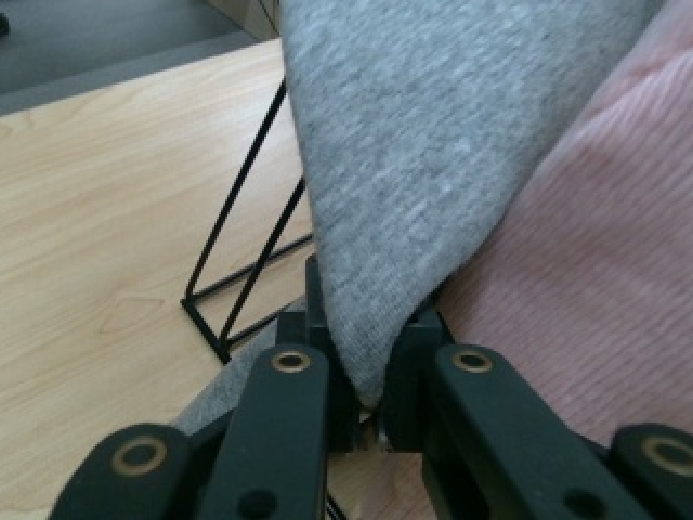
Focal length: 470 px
Q: Which is the closer of the two, the pink hat seen at x=626, y=271 or the point at x=70, y=70?
(A) the pink hat seen at x=626, y=271
(B) the point at x=70, y=70
A: A
Q: what depth is the grey hat seen at x=410, y=141 at
(A) 8 centimetres
(B) 5 centimetres
A: A
Q: Pick the farther one: the point at x=22, y=55 or the point at x=31, y=291.
(A) the point at x=31, y=291
(B) the point at x=22, y=55
A: B
Q: depth of the point at x=655, y=278
(A) 4 centimetres
(B) 14 centimetres
(C) 8 centimetres
A: C
Q: I need to know: is the point at x=185, y=263 over 40 centimetres from the camera?
(A) No
(B) Yes
A: A
